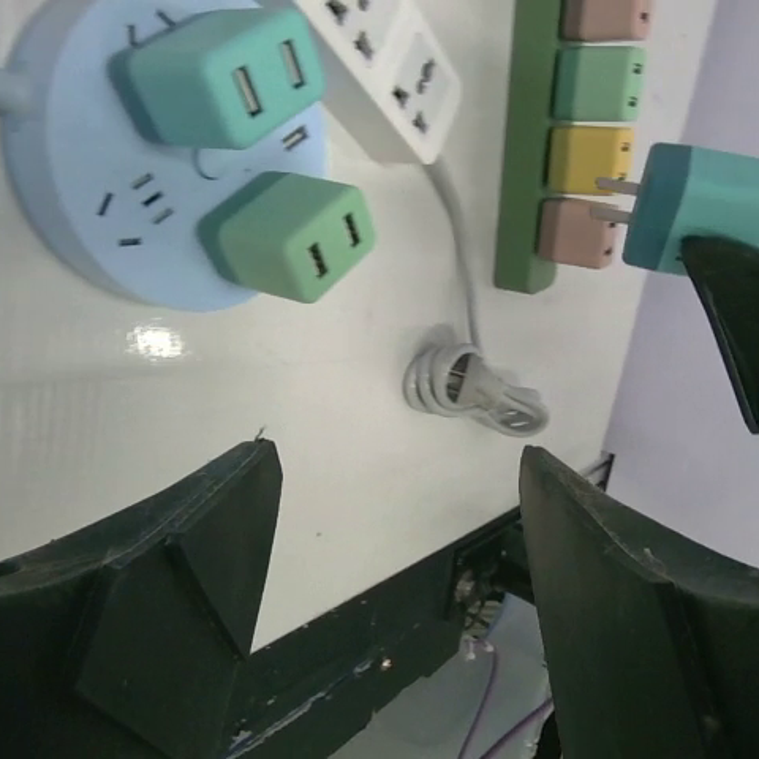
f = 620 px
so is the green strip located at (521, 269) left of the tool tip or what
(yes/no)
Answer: no
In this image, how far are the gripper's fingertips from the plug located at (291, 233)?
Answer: 8.1 centimetres
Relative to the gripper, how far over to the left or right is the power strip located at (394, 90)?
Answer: 0.8 centimetres to the left
